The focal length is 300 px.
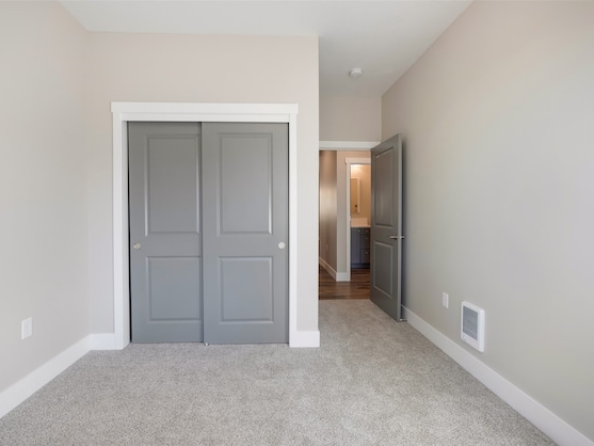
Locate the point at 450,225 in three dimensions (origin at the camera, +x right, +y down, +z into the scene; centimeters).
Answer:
(124, 2, 252)

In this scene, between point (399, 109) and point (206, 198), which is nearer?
point (206, 198)

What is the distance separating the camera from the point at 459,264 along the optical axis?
7.92ft

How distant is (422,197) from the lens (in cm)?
297

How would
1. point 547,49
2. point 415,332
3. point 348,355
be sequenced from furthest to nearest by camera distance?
point 415,332 → point 348,355 → point 547,49

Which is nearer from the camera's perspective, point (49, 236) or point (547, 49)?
point (547, 49)

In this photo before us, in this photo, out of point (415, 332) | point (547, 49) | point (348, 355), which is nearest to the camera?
point (547, 49)

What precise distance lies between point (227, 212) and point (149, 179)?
74 cm

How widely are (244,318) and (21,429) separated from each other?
4.97 feet

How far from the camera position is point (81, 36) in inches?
94.1

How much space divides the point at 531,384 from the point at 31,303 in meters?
3.04

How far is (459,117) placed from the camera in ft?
7.87

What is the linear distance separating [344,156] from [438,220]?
9.49 ft

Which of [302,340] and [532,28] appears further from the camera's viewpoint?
[302,340]

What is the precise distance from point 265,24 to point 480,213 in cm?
217

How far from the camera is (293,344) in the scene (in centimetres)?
261

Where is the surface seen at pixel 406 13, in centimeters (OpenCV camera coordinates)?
(82, -158, 232)

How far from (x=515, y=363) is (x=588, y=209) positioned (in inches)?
39.1

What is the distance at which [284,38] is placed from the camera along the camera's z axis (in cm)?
257

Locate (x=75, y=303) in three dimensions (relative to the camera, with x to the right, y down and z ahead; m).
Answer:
(-1.75, 0.63, 2.32)

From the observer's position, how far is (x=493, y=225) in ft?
6.72

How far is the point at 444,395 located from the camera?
6.42ft

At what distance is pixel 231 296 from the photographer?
105 inches
